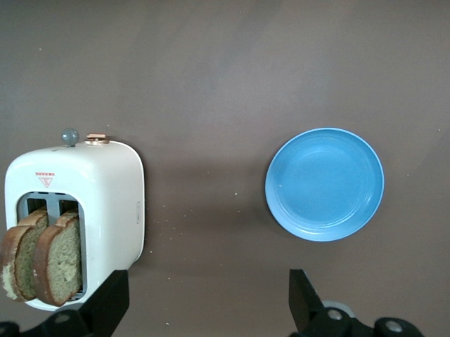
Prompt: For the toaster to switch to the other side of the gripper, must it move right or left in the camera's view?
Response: right

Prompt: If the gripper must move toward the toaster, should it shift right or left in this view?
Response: left

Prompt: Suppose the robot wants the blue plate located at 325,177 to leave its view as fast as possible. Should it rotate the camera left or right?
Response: left

